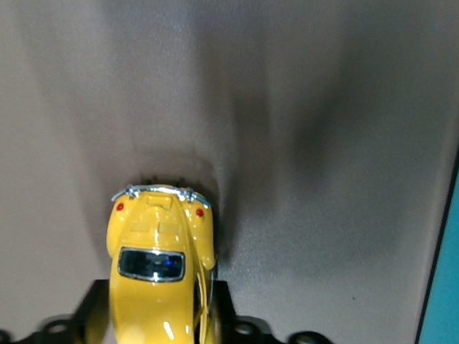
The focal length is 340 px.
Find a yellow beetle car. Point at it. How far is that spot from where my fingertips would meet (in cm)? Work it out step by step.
Where the fingertips would meet: pixel (159, 299), depth ~ 16.4 cm
Yellow beetle car: pixel (159, 239), depth ~ 13.4 cm
Ahead = object depth - fingertip depth = 13.4 - 16.4 = -3.0 cm
Right of the fingertips ~ 0.2 cm
Down from the fingertips ~ -3.5 cm
Distance = sqrt(ahead**2 + right**2 + down**2) = sqrt((-3.0)**2 + 0.2**2 + (-3.5)**2) = 4.6 cm
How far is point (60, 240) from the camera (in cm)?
17.8
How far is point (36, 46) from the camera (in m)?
0.129
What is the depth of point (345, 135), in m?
0.125
